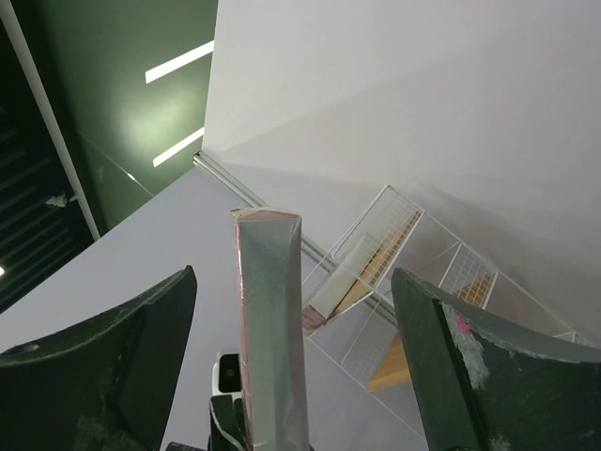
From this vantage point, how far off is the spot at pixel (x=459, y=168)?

59.3 cm

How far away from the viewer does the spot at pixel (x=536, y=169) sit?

51.9 cm

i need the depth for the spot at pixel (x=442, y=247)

71.8 cm

